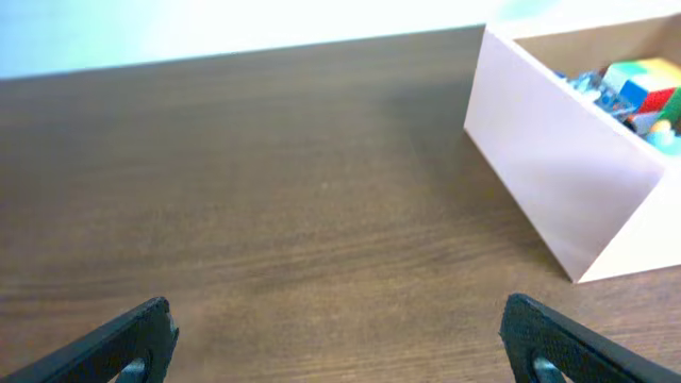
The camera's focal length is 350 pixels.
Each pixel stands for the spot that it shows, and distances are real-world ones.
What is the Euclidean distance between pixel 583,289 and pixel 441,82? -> 28.9cm
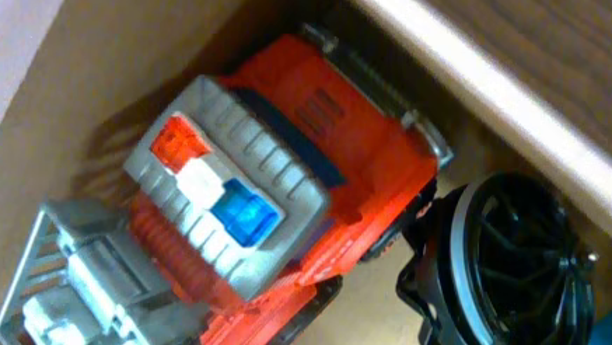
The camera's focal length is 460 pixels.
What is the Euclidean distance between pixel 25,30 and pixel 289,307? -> 9.2cm
